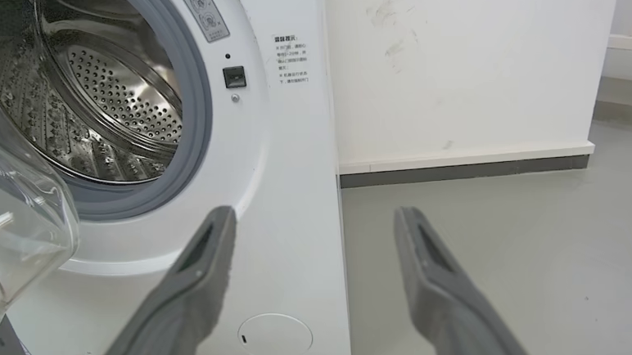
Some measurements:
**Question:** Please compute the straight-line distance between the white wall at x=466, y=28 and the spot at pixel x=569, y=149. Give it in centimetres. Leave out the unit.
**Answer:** 43.8

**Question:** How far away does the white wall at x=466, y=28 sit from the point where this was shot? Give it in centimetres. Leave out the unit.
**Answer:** 96.5

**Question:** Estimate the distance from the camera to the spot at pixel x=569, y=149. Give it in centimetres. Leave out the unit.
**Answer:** 108.5

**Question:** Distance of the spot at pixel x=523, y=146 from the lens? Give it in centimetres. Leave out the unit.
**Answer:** 109.9

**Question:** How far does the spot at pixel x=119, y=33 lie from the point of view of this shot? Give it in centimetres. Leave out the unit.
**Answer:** 78.8

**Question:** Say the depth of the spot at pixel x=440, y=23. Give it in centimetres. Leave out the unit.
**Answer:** 96.3

